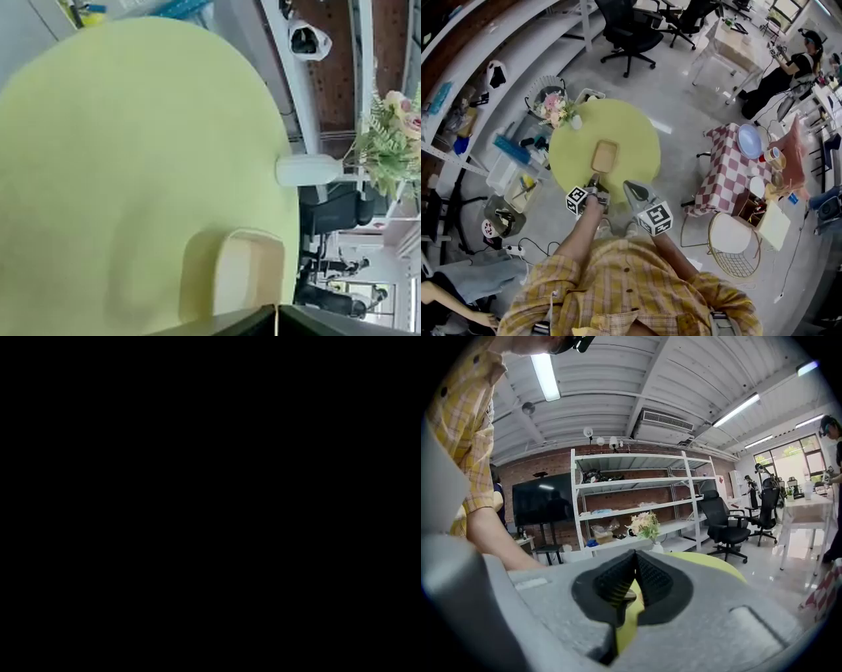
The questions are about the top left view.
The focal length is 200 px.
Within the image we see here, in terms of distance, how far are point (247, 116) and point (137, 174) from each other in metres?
0.21

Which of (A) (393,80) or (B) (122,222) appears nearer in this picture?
(B) (122,222)

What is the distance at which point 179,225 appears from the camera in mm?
186

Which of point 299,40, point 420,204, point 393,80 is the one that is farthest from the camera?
point 420,204

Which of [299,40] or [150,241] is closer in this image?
[150,241]

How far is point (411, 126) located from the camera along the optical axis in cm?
18.4

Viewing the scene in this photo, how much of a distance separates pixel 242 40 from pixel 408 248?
539.1 cm

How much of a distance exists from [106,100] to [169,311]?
0.578 feet

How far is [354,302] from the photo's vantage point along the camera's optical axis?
4.835 feet

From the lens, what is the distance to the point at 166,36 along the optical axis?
0.19 m

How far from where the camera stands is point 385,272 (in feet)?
10.47

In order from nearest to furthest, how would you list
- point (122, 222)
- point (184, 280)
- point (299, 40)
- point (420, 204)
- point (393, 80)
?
point (122, 222) < point (184, 280) < point (299, 40) < point (393, 80) < point (420, 204)

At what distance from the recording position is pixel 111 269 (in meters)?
0.13

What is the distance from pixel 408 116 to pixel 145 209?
33.2 cm

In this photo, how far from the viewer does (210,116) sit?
239 millimetres

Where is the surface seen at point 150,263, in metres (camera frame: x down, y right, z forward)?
(0.074, -0.052, 0.155)

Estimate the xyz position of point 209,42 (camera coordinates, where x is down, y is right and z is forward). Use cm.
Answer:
(-15.5, -0.9, 24.4)

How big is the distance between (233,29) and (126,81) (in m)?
1.67

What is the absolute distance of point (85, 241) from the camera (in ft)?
0.40

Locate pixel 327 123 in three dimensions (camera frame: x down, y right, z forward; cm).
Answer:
(-57.2, 128.3, 205.8)

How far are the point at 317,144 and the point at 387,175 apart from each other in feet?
5.83

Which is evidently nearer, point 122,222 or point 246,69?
point 122,222

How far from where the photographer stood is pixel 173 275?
170 mm
